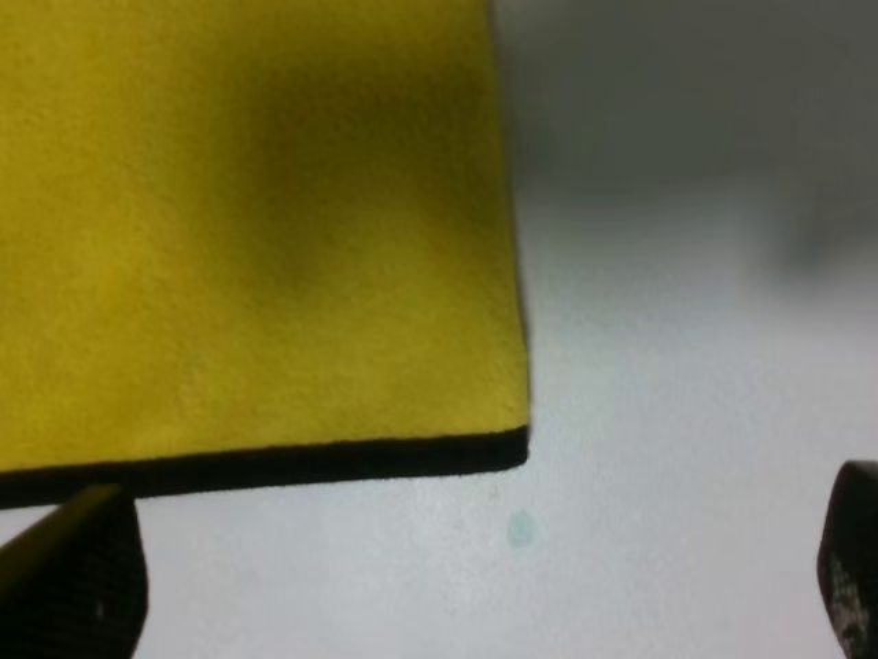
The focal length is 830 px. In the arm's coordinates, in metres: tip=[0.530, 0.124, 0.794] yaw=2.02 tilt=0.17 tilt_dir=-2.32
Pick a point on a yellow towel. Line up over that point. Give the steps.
Yellow towel: at (257, 243)
Spot straight below the gripper: (477, 403)
Error right in the image ≈ -0.046 m
Error up in the image ≈ 0.036 m
Image right, in the arm's axes = (cos(yaw), sin(yaw)) = (cos(2.02), sin(2.02)) = (-0.434, 0.901)
Image up, in the arm's axes = (-sin(yaw), cos(yaw)) = (-0.901, -0.434)
Move = error right × image right + error up × image up = -0.046 × (-0.434, 0.901) + 0.036 × (-0.901, -0.434) = (-0.012, -0.057) m
New position = tip + move = (0.530, 0.124) + (-0.012, -0.057) = (0.518, 0.067) m
Distance to move = √((-0.012)² + (-0.057)²) = 0.058 m
Lined up to begin with (within 0.02 m)? 0.058 ≥ 0.02, so no
